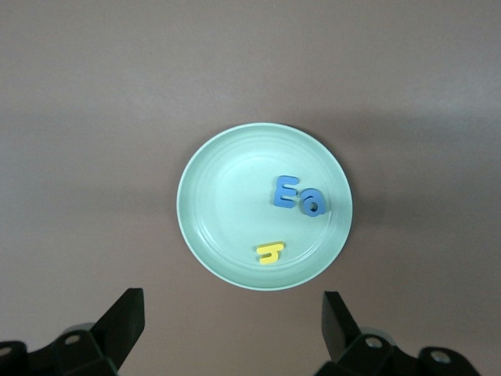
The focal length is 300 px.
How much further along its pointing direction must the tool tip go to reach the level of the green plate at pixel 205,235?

Approx. 21.4 centimeters.

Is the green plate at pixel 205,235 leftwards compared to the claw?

yes

